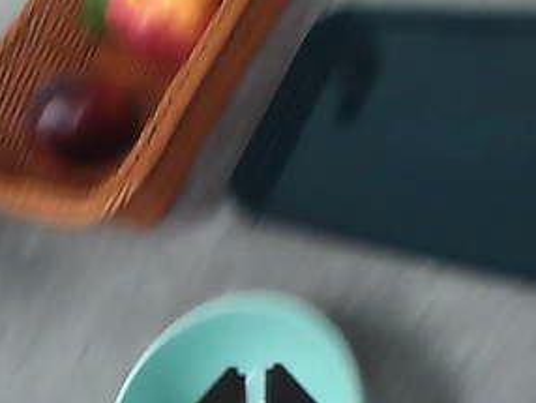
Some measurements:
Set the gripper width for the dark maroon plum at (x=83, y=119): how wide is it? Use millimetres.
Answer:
69 millimetres
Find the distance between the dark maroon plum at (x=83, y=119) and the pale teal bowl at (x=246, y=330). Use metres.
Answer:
0.200 metres
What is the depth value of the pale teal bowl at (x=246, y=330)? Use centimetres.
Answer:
38.8 centimetres
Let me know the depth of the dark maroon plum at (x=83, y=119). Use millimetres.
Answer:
521 millimetres
